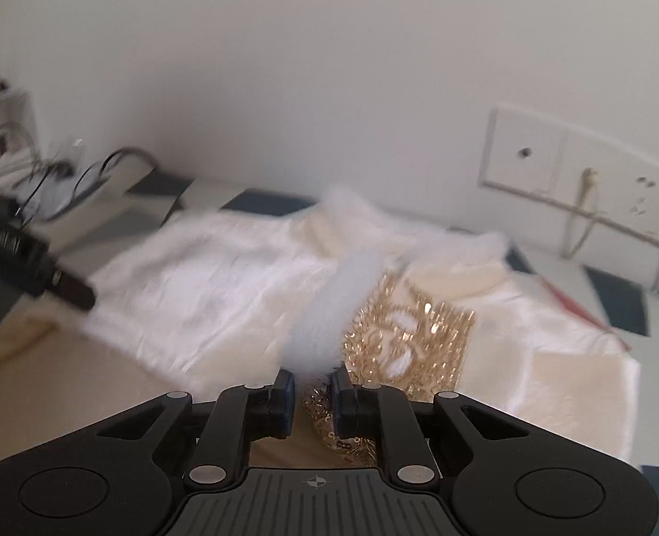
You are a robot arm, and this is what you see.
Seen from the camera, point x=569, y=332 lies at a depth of 213 millimeters.
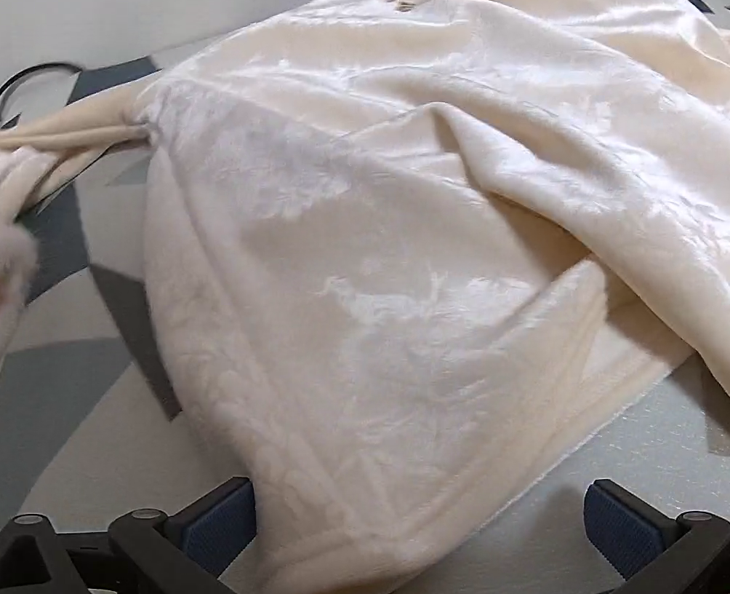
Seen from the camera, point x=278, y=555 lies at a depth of 137 millimeters.
